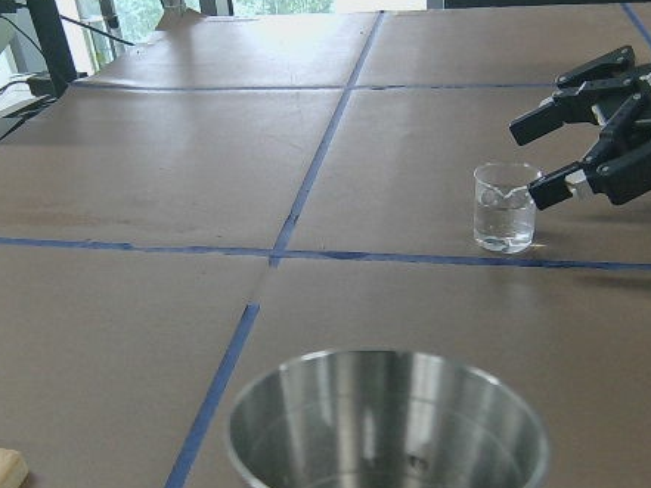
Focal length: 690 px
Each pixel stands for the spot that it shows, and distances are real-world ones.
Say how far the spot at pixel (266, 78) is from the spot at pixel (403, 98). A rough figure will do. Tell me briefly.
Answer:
Around 21 centimeters, point to point.
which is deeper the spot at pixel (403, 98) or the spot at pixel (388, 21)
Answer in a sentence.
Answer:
The spot at pixel (388, 21) is more distant.
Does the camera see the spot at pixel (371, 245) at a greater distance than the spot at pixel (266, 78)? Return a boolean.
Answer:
false
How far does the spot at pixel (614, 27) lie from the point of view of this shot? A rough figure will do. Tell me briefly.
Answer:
Looks like 104 centimeters.
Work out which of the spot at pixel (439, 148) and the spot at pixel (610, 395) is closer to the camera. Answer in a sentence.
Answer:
The spot at pixel (610, 395) is nearer.
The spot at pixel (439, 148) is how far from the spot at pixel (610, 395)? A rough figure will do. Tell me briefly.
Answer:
approx 37 centimeters
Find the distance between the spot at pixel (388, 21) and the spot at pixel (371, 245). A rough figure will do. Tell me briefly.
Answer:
Roughly 72 centimeters.
